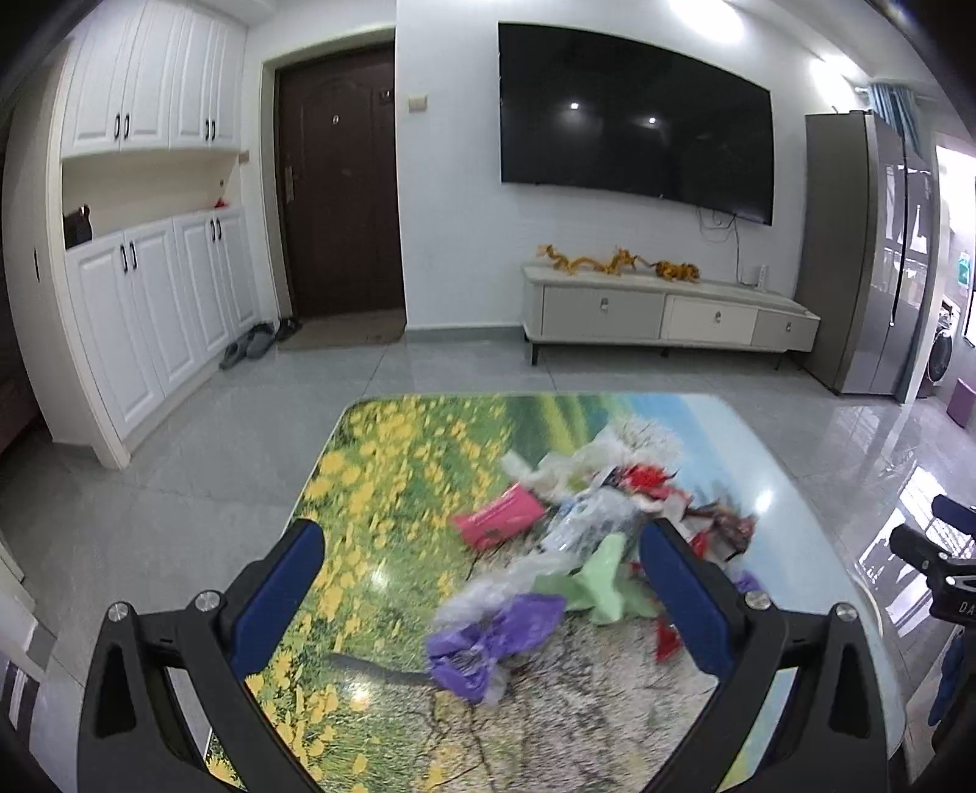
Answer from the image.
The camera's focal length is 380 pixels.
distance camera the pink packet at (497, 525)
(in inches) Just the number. 11.8
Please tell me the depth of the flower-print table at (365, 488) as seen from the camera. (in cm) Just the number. 37.6
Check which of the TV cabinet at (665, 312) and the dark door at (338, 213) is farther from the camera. dark door
